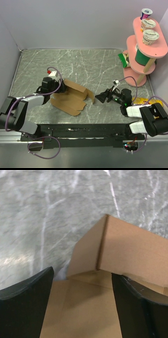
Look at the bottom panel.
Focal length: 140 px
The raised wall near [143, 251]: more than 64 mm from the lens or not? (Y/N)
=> Y.
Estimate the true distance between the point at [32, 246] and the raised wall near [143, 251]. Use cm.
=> My estimate is 13.4 cm.
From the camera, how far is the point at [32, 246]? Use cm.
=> 17.9 cm.
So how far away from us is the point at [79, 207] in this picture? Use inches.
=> 8.1 in, roughly.
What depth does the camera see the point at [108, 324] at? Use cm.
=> Depth: 19.9 cm.
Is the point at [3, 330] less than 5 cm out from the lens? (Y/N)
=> N.
